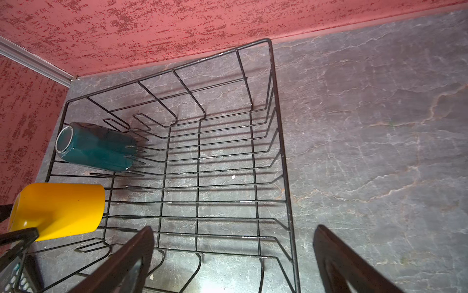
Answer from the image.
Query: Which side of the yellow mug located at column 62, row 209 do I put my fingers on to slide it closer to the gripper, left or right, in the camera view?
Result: left
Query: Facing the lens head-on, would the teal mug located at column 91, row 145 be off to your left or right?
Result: right
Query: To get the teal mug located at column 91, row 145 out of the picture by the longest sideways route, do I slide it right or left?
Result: right
